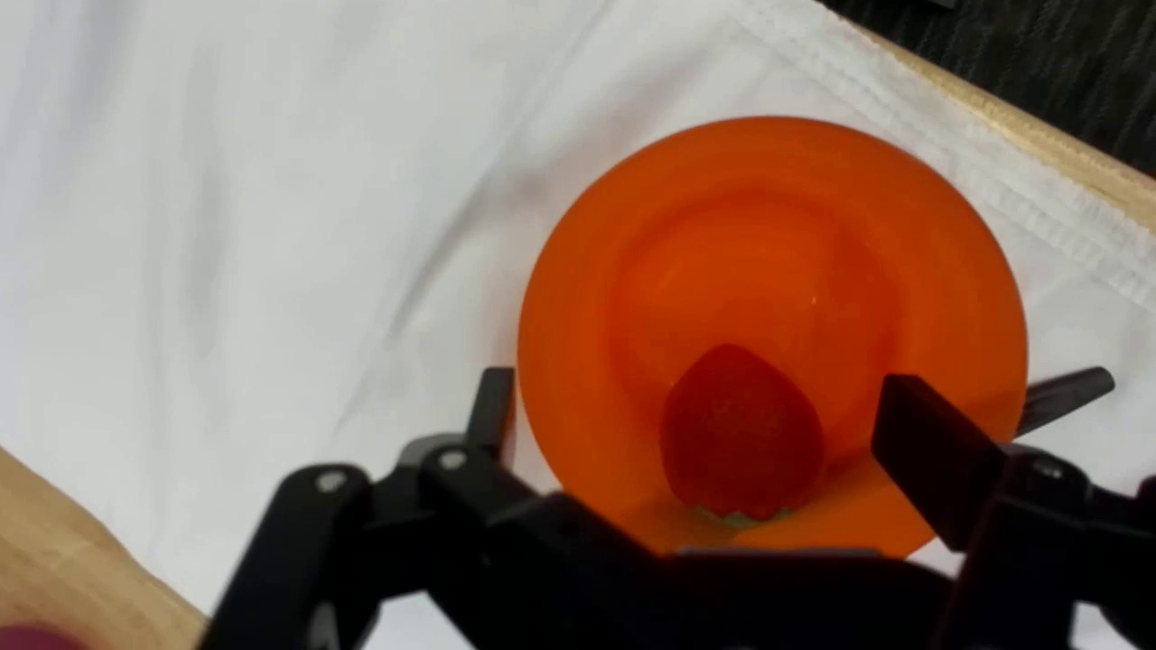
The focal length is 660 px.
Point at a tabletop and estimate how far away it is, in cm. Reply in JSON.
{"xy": [54, 533], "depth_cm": 29.6}
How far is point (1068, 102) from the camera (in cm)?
106.0
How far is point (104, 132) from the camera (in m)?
0.242
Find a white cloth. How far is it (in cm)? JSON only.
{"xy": [271, 225], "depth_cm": 23.5}
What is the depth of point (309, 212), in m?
0.230
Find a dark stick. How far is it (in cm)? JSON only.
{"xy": [1070, 397], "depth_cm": 19.0}
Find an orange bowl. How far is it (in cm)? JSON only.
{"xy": [758, 153], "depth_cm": 16.7}
